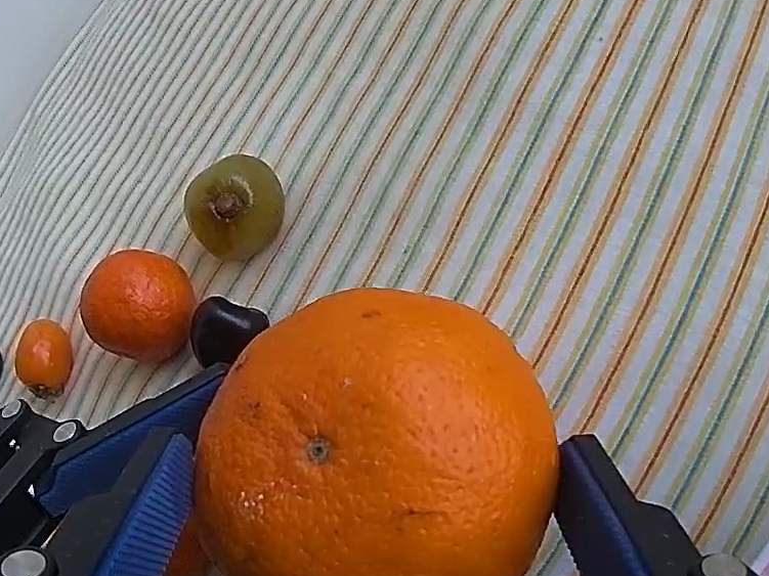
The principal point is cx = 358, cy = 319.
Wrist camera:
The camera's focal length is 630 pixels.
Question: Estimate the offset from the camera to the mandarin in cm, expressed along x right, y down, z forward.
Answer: (-6.9, 0.8, 18.5)

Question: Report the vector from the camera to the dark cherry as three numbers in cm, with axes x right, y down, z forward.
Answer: (-4.1, 1.4, 18.2)

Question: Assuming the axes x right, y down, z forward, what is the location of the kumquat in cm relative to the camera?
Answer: (-12.4, 2.8, 22.1)

